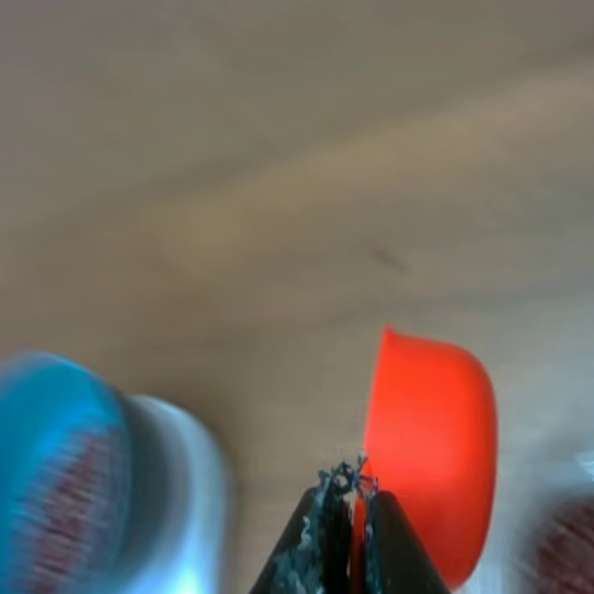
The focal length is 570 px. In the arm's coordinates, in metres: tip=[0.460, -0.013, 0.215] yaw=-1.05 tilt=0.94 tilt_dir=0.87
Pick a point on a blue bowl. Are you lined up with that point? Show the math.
Blue bowl: at (42, 403)
Spot straight below the gripper: (545, 550)
Gap right in the image ≈ -0.301 m
Gap up in the image ≈ 0.090 m
Image right, in the arm's axes = (cos(yaw), sin(yaw)) = (cos(-1.05), sin(-1.05)) = (0.498, -0.867)
Image up, in the arm's axes = (-sin(yaw), cos(yaw)) = (0.867, 0.498)
Move = gap right * image right + gap up * image up = -0.301 * (0.498, -0.867) + 0.090 * (0.867, 0.498) = (-0.072, 0.306) m
Goal = tip + move = (0.460, -0.013) + (-0.072, 0.306) = (0.388, 0.293) m
Length of the move = sqrt((-0.072)^2 + 0.306^2) = 0.314 m
Lined up (within 0.02 m)? 0.314 >= 0.02, so no
